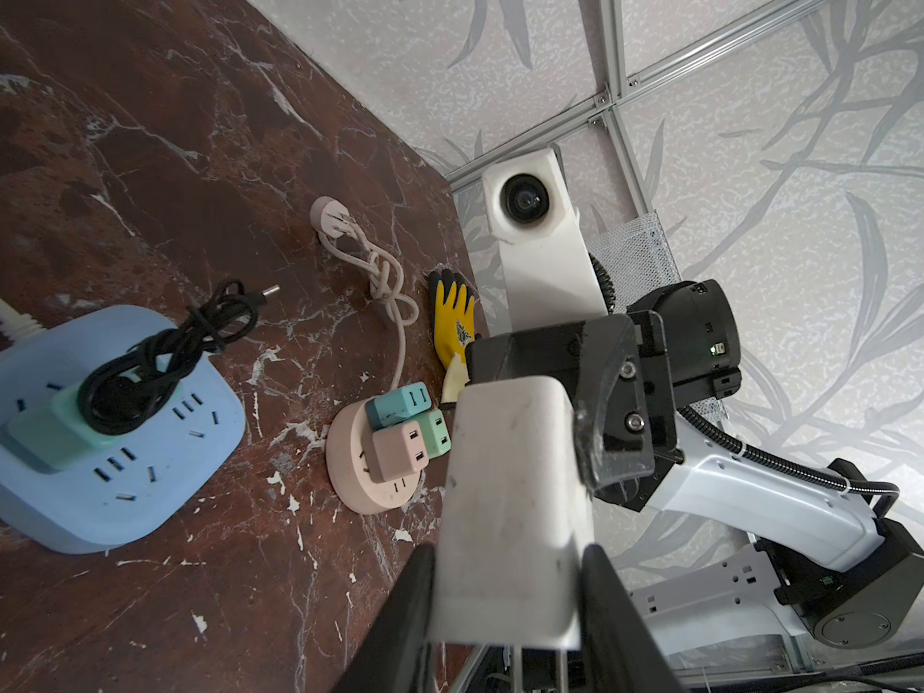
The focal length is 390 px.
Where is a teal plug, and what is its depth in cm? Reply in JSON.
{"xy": [430, 420], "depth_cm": 37.4}
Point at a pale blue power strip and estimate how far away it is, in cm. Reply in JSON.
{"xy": [87, 509], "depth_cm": 17.4}
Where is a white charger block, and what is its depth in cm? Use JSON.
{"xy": [518, 515], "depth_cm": 7.9}
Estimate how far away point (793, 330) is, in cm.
68.5
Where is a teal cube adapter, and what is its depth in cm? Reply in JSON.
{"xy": [399, 405], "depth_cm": 34.7}
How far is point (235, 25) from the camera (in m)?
0.389
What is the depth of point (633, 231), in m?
0.722
